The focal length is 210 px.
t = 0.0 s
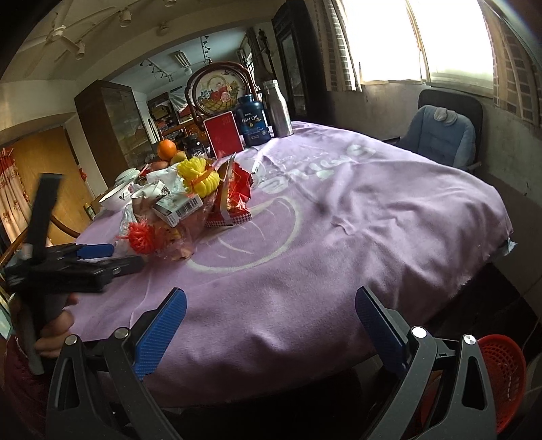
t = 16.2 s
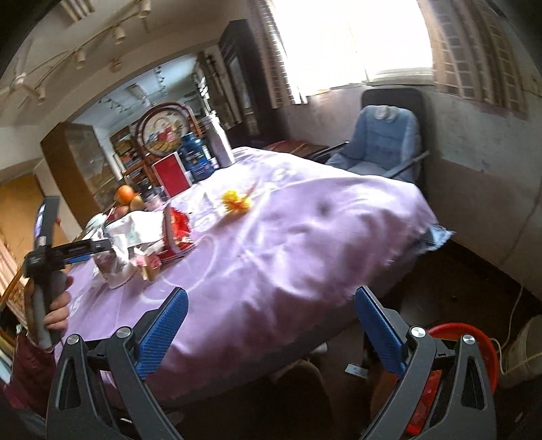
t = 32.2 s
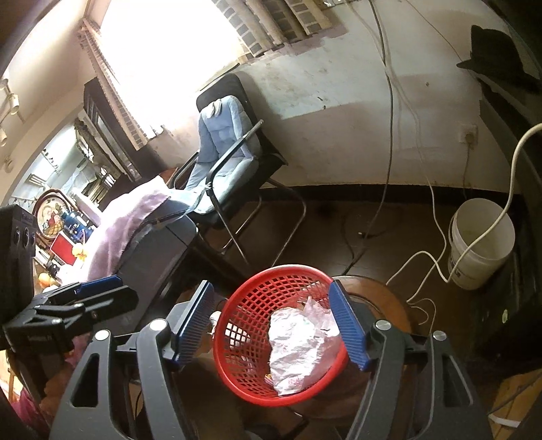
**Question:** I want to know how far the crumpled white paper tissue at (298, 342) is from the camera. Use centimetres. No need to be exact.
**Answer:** about 27 centimetres

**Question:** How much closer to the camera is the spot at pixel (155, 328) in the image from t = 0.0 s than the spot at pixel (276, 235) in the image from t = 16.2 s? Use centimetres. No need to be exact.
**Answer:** 21 centimetres

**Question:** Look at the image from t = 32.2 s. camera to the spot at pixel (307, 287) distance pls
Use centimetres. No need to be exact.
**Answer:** about 32 centimetres

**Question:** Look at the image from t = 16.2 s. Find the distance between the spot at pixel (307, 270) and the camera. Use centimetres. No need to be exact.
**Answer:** about 21 centimetres

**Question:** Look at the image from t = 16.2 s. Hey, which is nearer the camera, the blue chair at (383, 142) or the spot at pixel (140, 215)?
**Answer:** the spot at pixel (140, 215)

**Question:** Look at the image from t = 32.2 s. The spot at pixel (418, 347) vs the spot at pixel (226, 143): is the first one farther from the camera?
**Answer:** no

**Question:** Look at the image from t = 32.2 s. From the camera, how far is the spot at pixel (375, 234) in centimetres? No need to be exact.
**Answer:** about 92 centimetres

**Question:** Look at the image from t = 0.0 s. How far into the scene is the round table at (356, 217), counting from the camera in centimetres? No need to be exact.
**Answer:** about 22 centimetres

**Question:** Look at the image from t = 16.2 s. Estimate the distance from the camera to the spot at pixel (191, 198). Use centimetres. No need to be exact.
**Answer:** about 57 centimetres

